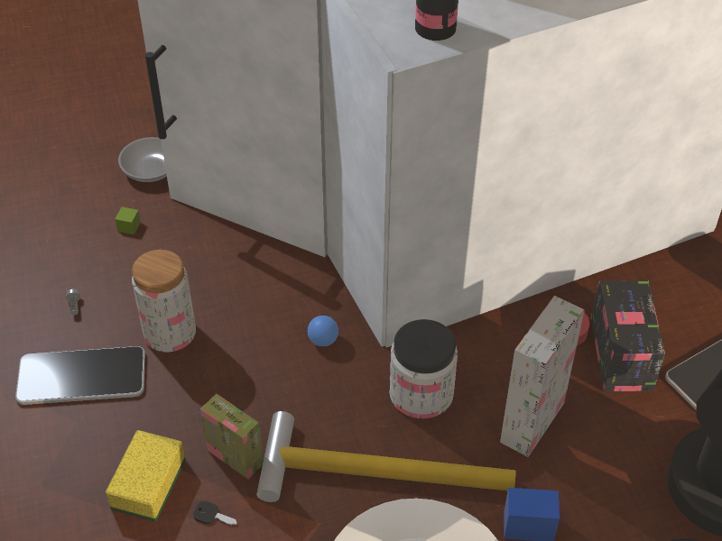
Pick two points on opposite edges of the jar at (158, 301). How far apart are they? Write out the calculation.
Real size ≈ 6.5 cm
Edge pixels: (137, 306), (190, 295)
Size in pixels = √((190 − 137)² + (306 − 295)²) = 54 px
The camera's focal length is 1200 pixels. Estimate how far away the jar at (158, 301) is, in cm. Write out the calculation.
Depth = focal length × real size / size in pixels = 1200 × 6.5 / 54 = 144.4 cm
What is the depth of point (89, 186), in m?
1.745
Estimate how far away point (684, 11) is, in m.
1.332
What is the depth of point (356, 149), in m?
1.389
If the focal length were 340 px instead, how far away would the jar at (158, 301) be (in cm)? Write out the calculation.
Depth = focal length × real size / size in pixels = 340 × 6.5 / 54 = 40.9 cm
